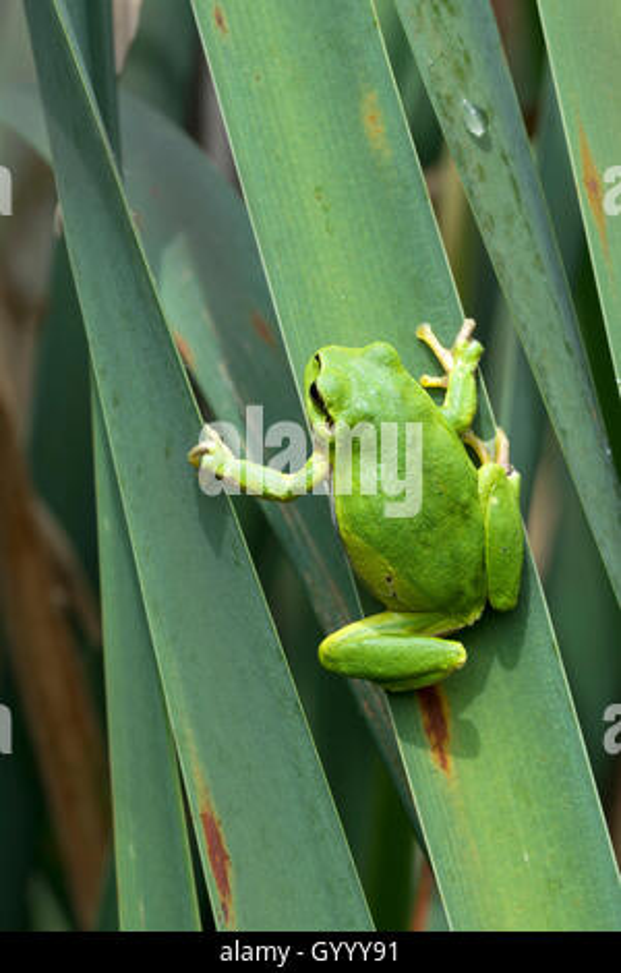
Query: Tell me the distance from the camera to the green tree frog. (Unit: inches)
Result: 8.8 in.
